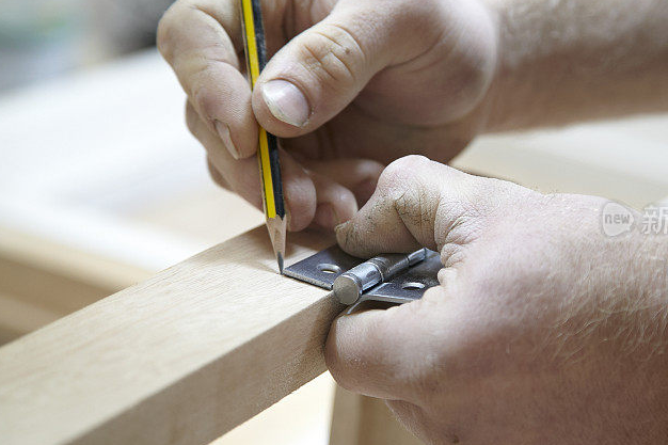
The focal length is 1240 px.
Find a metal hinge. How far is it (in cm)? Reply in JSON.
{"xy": [369, 275], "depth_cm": 44.0}
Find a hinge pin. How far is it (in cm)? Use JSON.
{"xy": [372, 274], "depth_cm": 44.2}
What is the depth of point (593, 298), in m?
0.432
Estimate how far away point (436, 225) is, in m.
0.454
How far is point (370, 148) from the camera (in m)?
0.598
